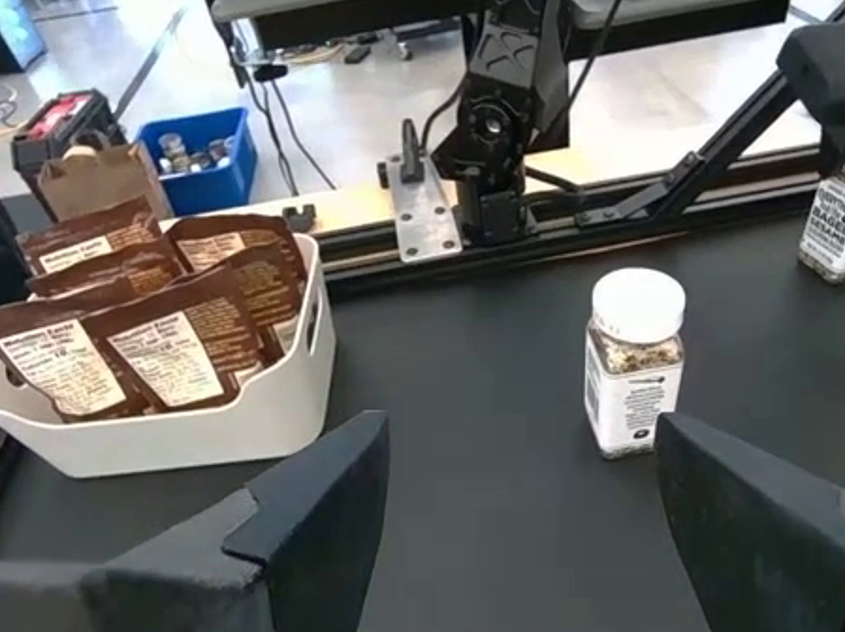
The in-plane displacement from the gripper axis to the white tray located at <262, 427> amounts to 5.3 in left and 4.6 in down.
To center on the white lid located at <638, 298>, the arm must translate right.
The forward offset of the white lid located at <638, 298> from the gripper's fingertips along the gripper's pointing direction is 7.7 in.
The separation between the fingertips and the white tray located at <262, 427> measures 11.3 in.
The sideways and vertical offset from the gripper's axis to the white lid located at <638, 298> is 2.9 in right and 1.1 in down.
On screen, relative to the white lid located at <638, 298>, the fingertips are lower.
